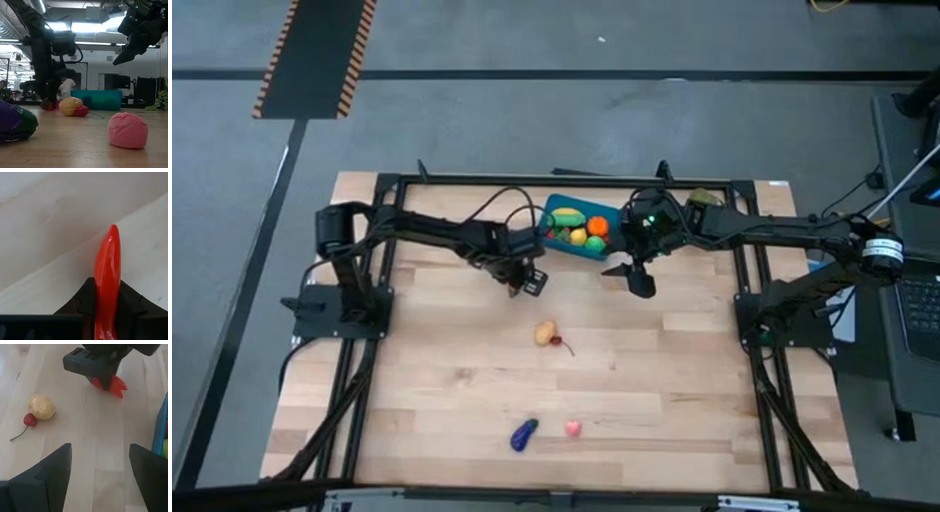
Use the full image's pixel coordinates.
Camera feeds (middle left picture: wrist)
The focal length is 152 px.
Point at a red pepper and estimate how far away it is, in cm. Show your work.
Location: (107, 279)
Edges: (95, 282), (120, 282)
Apparent size = 120 - 95 = 25 px
Actual size ~ 1.4 cm
Depth = focal length * actual size / apparent size = 152 * 1.4 / 25 = 8.5 cm
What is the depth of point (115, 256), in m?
0.088
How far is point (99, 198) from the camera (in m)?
0.097
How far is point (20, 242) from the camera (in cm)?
9.3
